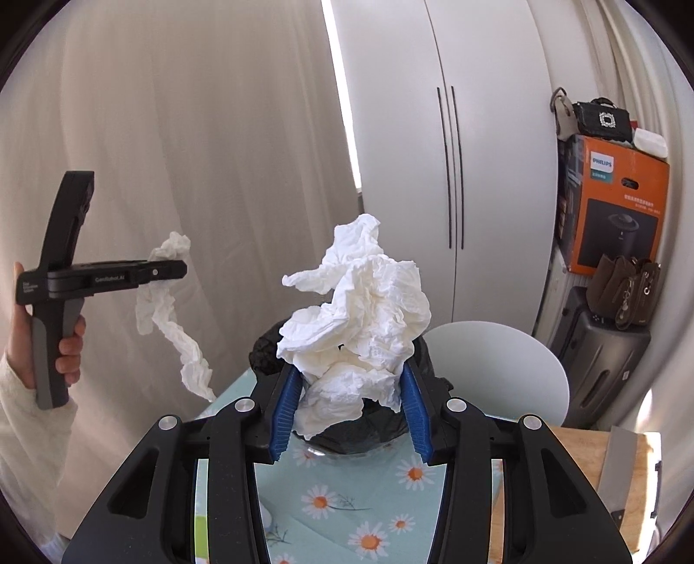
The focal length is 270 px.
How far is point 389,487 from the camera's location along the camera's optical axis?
1.068ft

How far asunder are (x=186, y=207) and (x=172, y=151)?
0.533 ft

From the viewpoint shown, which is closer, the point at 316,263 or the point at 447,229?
the point at 316,263

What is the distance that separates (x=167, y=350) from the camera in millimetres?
594

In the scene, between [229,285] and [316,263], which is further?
[316,263]

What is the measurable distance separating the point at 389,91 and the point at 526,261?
1.036 meters

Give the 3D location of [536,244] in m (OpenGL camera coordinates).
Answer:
(0.889, 0.203, -1.006)

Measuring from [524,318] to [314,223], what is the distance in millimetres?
1180

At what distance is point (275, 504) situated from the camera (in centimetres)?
31.4

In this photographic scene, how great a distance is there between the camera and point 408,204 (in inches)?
49.78

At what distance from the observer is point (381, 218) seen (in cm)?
138.2

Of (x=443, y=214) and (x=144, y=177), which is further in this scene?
(x=443, y=214)

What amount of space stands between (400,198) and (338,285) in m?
1.278

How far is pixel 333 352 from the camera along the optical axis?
102 millimetres

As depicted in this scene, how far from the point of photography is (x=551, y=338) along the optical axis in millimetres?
976

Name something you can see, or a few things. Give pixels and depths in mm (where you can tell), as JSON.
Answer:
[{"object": "wooden cutting board", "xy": [586, 451]}, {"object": "counter", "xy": [347, 499], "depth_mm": 317}, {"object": "cleaver", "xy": [618, 469]}, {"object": "black bag", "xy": [265, 352], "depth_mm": 375}]

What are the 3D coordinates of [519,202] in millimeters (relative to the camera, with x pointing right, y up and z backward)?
(774, 382, -961)

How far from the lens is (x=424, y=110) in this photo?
969mm
